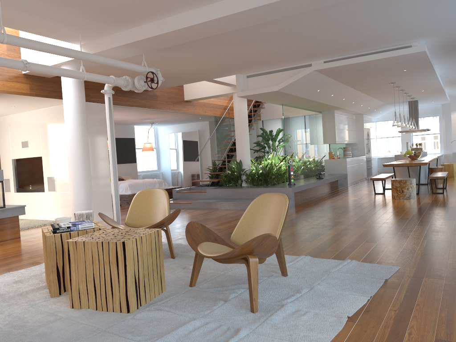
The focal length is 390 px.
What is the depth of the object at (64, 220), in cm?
368.7
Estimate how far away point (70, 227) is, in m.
3.470
